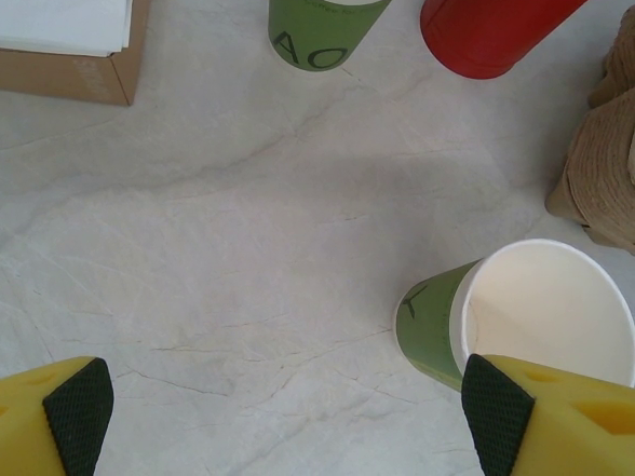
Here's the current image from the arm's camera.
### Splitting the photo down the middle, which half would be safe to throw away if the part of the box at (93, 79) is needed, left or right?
Right.

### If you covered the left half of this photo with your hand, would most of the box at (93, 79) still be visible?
No.

